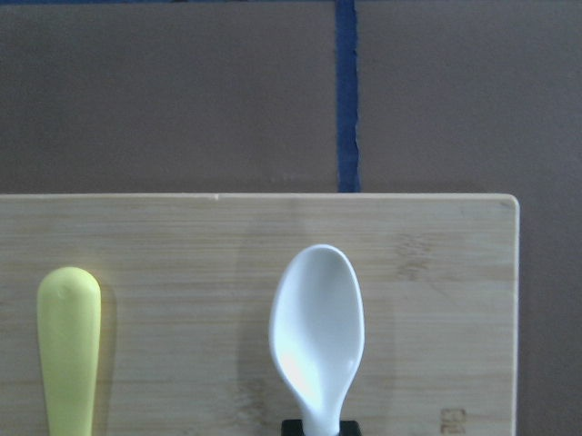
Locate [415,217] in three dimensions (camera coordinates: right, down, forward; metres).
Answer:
(0.049, -0.001, 0.166)

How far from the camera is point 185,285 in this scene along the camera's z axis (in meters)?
0.163

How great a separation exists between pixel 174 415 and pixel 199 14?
0.538 feet

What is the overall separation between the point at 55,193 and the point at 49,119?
31 millimetres

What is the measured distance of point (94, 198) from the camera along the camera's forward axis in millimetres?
163

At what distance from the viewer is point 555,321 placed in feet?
0.598

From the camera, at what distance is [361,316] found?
156mm

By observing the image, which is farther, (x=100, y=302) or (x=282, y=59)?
(x=282, y=59)

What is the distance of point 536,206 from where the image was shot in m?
0.183

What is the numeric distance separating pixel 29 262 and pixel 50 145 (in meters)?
0.051

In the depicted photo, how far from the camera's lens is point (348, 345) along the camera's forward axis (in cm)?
15.3

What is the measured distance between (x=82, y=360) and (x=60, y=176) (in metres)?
0.076

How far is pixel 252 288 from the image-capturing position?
164 mm

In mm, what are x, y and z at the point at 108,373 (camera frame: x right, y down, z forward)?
(-70, 59, 162)

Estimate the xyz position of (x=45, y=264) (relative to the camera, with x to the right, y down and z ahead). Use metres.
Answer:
(-0.094, 0.017, 0.161)

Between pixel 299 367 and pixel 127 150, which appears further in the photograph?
pixel 127 150

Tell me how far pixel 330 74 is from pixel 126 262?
11.3cm

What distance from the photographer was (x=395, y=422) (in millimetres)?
166

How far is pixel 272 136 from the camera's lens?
0.591 feet

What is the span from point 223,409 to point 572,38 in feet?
0.704
